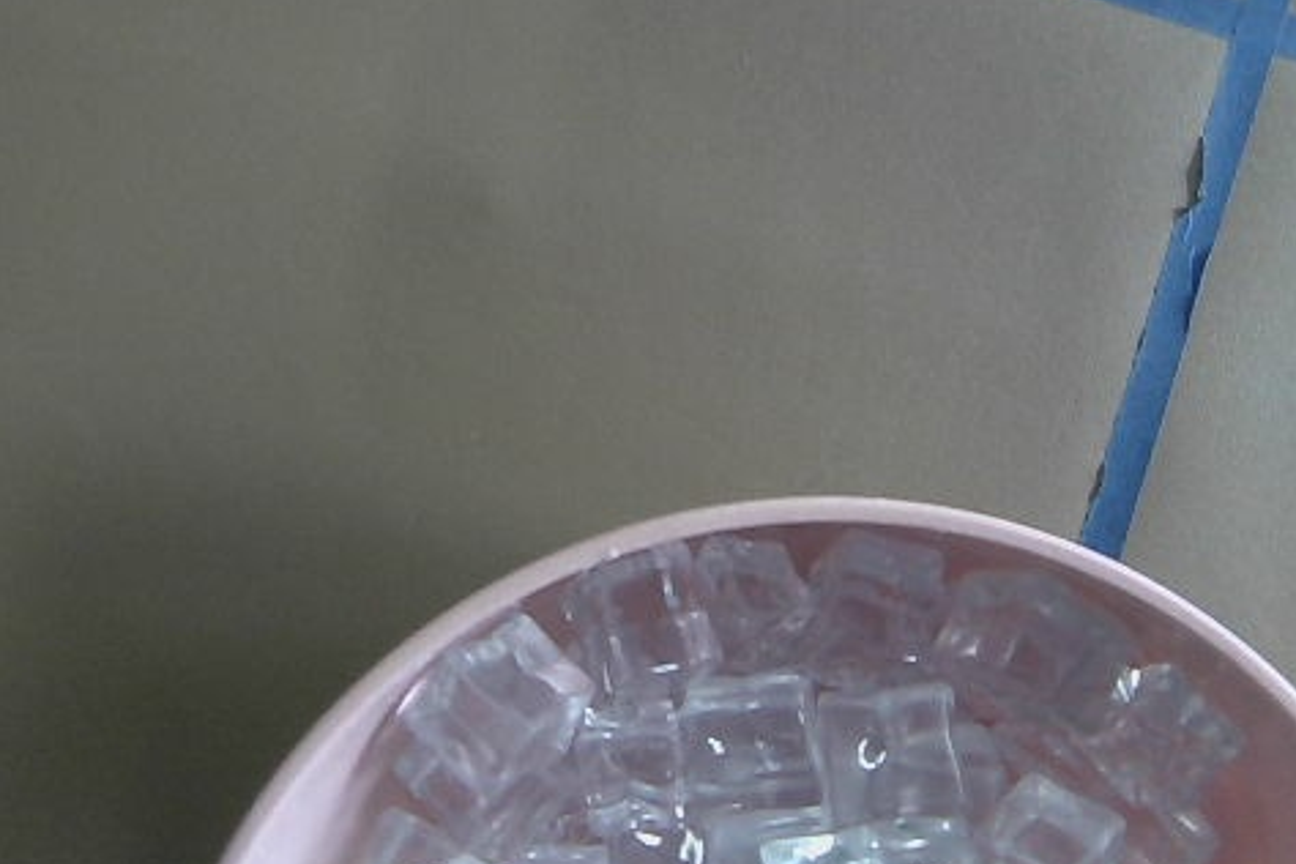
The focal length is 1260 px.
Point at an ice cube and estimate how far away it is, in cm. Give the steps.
Position in the image: (745, 725)
Edges: (743, 675), (754, 808)
Apparent size = sqrt((754 - 743)^2 + (808 - 675)^2) = 133 px
Physical size: about 2.3 cm
Distance = focal length * physical size / apparent size = 1260 * 2.3 / 133 = 21.8 cm
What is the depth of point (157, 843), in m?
0.286
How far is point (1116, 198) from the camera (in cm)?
28.9
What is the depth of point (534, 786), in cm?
23.0
